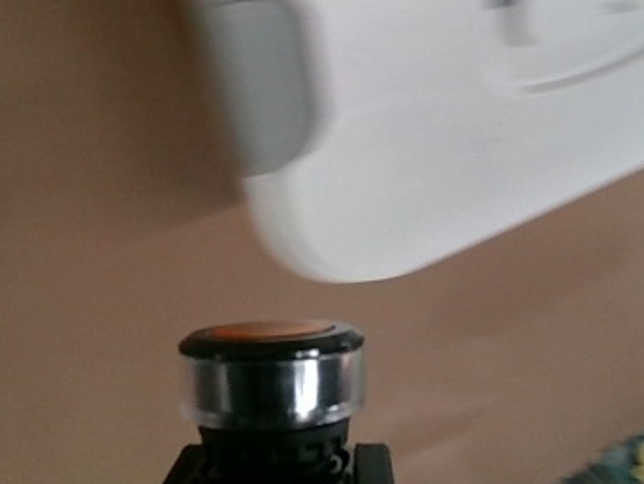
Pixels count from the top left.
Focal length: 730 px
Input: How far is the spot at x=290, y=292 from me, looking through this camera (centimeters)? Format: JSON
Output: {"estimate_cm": 52.4}
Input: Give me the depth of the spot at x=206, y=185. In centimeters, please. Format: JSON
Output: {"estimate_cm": 44.3}
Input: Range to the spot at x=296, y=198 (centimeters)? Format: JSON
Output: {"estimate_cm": 27.8}
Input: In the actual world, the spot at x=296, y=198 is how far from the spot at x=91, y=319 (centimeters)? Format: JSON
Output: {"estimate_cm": 23.2}
